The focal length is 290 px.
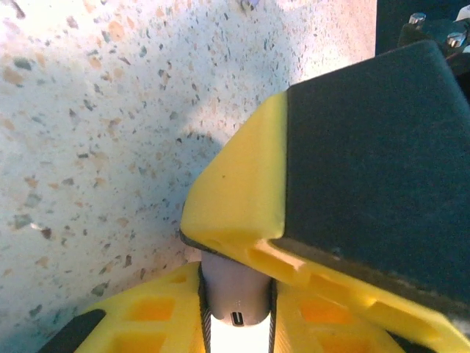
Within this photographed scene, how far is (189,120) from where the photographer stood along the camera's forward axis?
9.9 cm

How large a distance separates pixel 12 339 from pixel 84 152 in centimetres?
4.1

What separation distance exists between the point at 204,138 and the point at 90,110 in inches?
1.77

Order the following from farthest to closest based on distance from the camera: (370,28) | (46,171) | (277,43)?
(370,28) → (277,43) → (46,171)

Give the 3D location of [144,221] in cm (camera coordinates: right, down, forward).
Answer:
(-2.7, 1.4, 8.5)

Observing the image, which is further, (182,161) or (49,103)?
(182,161)

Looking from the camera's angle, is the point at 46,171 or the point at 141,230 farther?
the point at 141,230

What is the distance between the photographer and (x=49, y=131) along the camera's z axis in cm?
6.2

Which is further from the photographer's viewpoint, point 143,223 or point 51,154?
point 143,223

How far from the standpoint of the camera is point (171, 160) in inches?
3.64

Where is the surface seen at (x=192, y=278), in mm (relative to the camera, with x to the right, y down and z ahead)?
(-12, 28, 78)

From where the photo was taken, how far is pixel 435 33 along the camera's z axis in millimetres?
108

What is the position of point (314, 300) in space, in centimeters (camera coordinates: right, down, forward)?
(1.9, 3.0, 6.8)

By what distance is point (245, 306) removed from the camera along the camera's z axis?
76mm

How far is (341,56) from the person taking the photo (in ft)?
0.91

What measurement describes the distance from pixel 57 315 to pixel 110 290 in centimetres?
1.4

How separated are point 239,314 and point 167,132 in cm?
5.8

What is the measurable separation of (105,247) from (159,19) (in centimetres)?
6.8

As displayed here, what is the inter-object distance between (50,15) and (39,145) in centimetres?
2.8

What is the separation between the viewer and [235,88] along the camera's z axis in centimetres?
12.3

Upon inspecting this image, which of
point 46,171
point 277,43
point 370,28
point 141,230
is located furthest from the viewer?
point 370,28

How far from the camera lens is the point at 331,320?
6.3 cm

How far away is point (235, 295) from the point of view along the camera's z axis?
7.5cm
